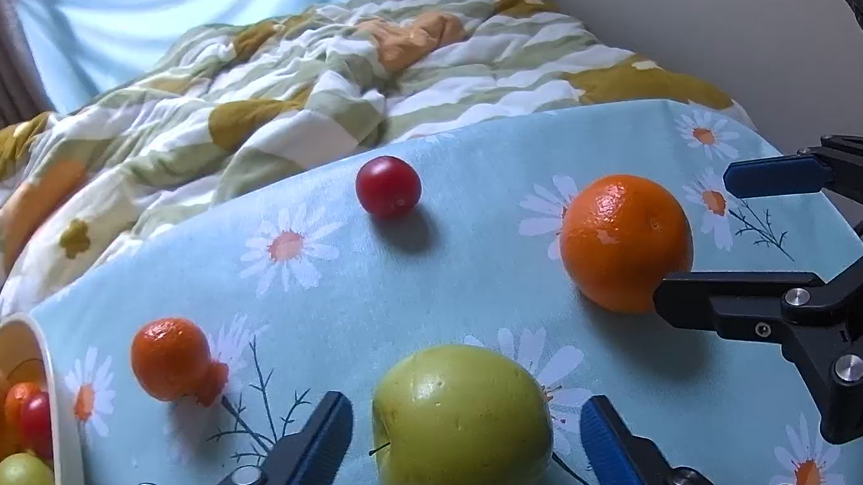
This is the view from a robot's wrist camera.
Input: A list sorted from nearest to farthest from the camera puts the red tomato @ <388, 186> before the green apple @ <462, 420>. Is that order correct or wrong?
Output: Wrong.
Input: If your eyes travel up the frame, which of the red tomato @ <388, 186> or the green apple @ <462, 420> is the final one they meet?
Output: The red tomato.
